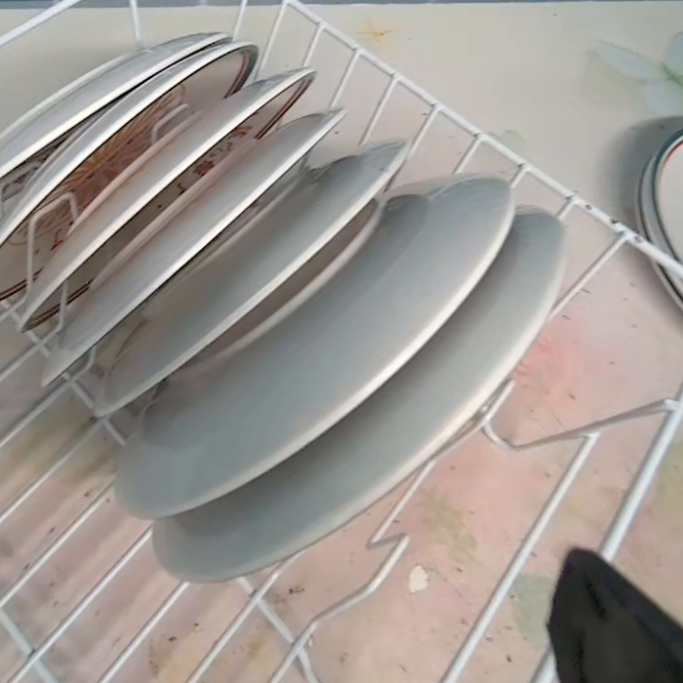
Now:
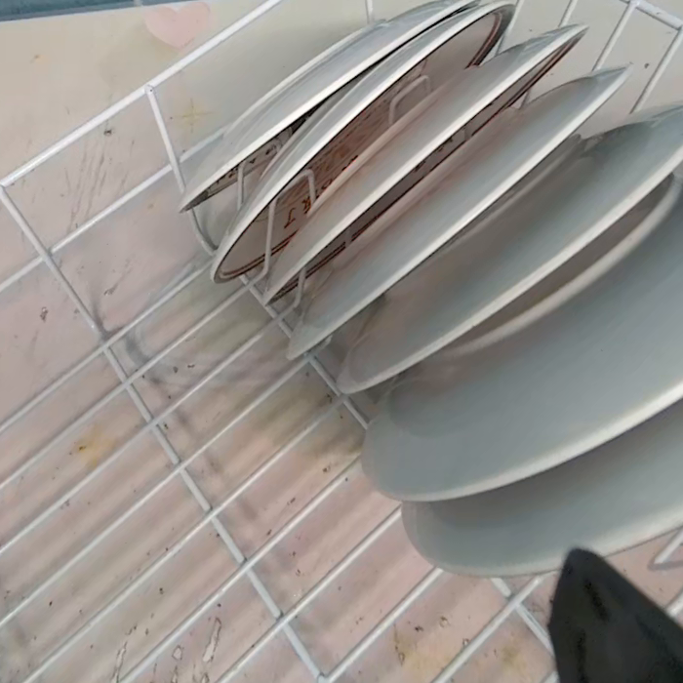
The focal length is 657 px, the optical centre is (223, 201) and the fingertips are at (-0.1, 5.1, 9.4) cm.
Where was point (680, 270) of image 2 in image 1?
[380, 281]
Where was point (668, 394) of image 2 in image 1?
[360, 394]
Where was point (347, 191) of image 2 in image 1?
[104, 212]
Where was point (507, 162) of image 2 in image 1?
[246, 185]
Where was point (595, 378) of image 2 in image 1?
[314, 379]
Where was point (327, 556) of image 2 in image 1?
[85, 582]
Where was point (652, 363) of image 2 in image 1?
[356, 361]
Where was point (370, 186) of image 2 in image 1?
[123, 208]
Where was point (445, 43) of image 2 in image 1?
[194, 74]
